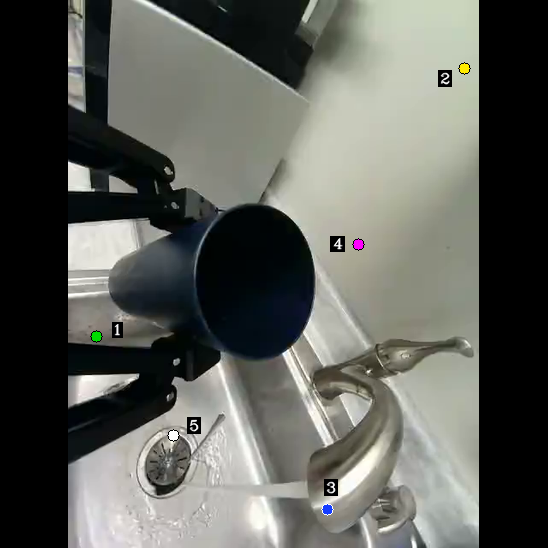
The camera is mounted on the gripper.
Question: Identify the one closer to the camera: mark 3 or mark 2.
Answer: mark 3

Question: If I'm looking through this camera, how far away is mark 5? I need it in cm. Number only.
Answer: 42.2

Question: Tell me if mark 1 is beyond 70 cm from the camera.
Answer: no

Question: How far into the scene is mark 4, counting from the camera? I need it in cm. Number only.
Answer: 43.5

